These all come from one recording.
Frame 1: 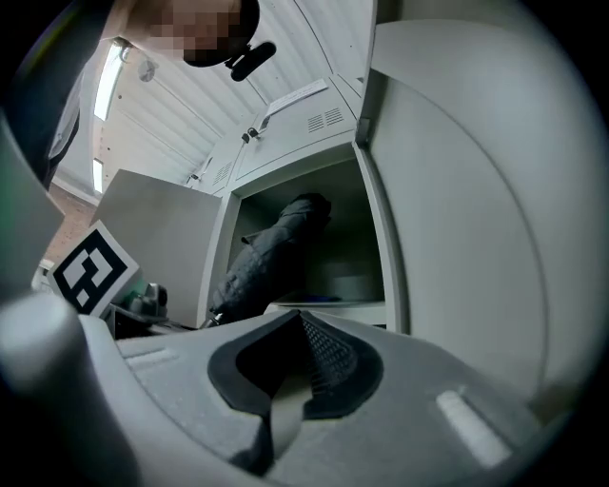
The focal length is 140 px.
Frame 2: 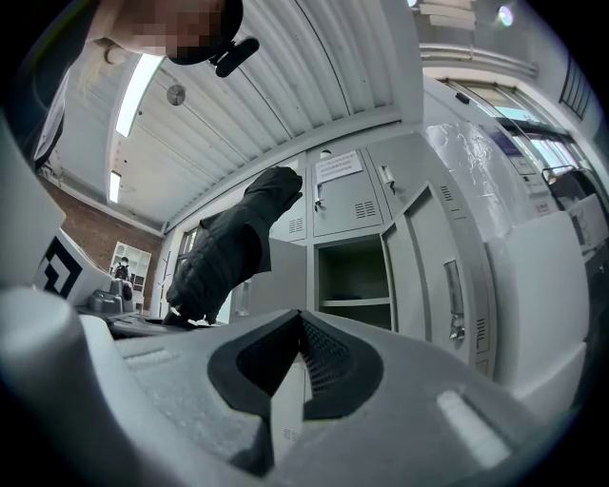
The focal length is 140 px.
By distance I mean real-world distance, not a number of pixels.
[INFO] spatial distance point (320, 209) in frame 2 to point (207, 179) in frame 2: 2.41 m.
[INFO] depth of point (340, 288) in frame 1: 0.49 m.
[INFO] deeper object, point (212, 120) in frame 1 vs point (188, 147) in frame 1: Point (188, 147) in frame 1.
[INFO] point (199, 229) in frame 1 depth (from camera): 0.24 m.
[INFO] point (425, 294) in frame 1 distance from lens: 0.08 m.
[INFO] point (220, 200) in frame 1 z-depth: 0.28 m.
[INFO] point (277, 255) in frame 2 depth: 0.47 m.
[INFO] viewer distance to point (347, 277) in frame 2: 0.82 m.
